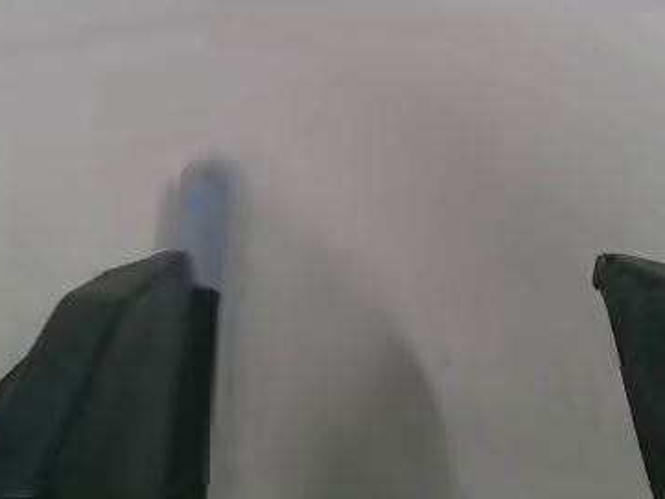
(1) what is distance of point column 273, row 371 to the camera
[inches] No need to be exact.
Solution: 5in from the camera.
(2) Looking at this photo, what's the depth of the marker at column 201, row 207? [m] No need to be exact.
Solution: That's 0.15m.
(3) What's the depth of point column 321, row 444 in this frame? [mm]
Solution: Its depth is about 123mm.
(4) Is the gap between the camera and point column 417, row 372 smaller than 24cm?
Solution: yes
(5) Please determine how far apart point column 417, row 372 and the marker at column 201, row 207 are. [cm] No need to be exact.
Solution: Around 6cm.
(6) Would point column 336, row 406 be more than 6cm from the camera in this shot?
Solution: yes
